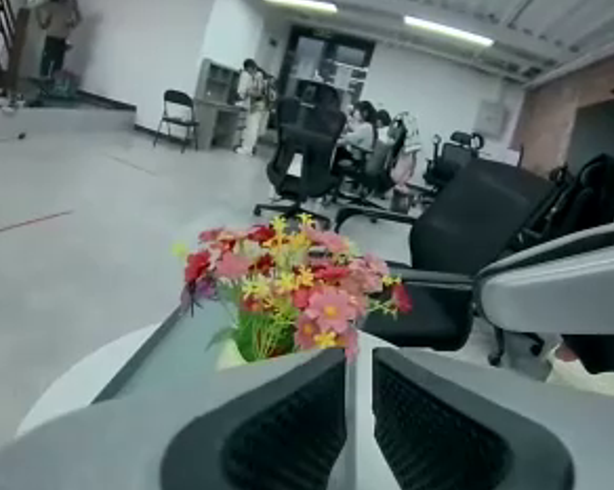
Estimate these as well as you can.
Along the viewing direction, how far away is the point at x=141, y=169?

309.8 cm, roughly.

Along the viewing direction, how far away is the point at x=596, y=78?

230.1 cm, roughly.

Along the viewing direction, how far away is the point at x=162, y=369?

34.6 cm, roughly.

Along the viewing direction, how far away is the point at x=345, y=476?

26.5 cm, roughly.

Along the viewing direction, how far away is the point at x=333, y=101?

192.8 cm, roughly.

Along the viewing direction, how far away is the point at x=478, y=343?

160.0 cm, roughly.

